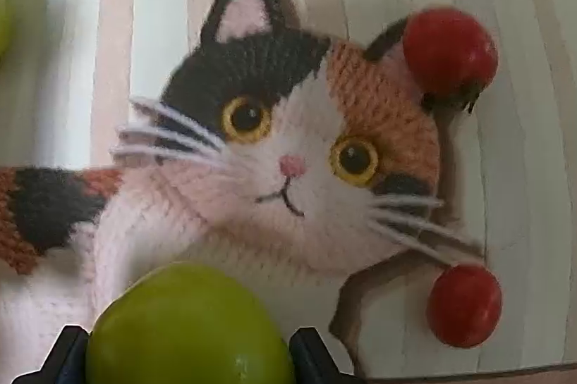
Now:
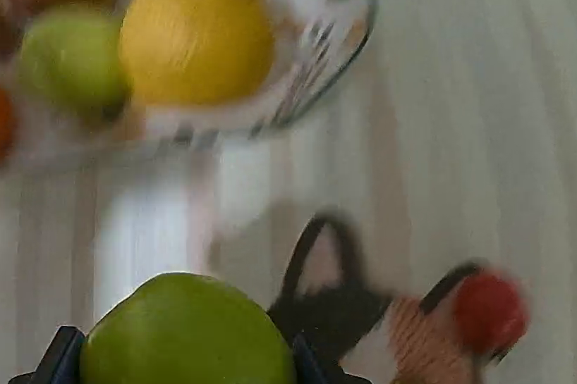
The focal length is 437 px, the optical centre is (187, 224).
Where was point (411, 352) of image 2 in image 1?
[359, 104]
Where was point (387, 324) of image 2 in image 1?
[326, 71]
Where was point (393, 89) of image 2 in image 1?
out of view
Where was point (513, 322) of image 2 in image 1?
[477, 51]
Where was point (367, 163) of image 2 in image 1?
out of view
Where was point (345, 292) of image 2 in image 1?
[272, 38]
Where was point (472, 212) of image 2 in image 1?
out of view
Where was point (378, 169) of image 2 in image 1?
out of view
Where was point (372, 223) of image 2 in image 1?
out of view
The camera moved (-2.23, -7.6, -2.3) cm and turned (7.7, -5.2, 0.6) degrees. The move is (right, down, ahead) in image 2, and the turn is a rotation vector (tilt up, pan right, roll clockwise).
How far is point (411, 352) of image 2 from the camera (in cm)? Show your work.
In image 1: (359, 104)
Lens distortion: too large to triangulate
Depth by eye ~ 15.8 cm
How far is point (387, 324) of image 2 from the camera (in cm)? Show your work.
In image 1: (326, 71)
Lens distortion: too large to triangulate
Depth by eye ~ 16.3 cm
